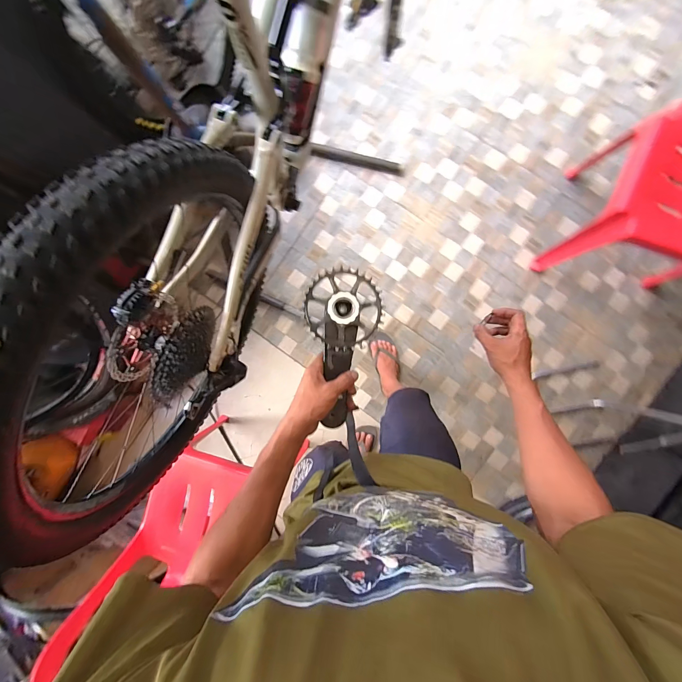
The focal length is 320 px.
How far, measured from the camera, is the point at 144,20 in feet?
3.355

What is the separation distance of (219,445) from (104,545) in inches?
21.99

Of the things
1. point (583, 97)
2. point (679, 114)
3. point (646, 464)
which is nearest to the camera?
point (679, 114)

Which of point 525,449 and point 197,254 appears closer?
point 525,449

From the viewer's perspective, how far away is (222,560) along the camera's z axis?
38.8cm

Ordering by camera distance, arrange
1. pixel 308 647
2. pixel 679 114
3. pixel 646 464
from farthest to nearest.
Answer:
pixel 646 464 > pixel 679 114 > pixel 308 647

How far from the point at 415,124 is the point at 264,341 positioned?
1124mm

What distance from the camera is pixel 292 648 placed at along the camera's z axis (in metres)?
0.200

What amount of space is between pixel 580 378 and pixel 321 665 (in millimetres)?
1449

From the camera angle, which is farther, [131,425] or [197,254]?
[131,425]

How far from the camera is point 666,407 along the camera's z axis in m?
1.237

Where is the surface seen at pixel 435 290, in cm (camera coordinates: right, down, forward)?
(39.6, -21.3, 134.5)

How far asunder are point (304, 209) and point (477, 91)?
0.854 metres

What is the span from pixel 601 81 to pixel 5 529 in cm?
206.7

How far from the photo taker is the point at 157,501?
100.8 cm

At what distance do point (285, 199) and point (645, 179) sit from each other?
948mm

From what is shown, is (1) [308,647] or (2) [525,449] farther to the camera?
(2) [525,449]

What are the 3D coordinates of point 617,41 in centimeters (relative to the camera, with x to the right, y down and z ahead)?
(106.5, -115.5, 123.3)

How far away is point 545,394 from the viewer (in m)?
1.311

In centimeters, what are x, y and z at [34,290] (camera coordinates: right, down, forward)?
(-25.5, -4.2, 26.7)

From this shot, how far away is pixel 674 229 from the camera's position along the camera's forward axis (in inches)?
41.09

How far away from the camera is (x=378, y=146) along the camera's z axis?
1.357 metres

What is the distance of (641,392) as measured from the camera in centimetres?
126.2
